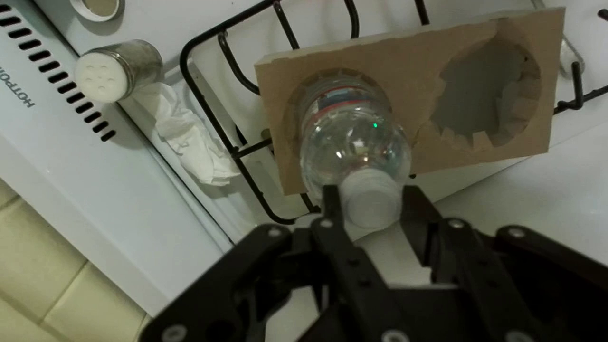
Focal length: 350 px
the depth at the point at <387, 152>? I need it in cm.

Approx. 17.7 centimetres.

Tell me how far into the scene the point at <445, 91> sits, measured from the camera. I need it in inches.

Approx. 10.2 inches.

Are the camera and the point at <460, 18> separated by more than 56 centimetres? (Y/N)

N.

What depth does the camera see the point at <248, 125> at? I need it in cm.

Approx. 38.4 centimetres.

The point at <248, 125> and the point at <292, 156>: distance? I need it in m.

Approx. 0.135 metres.

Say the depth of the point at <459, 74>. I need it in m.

Approx. 0.256 metres.

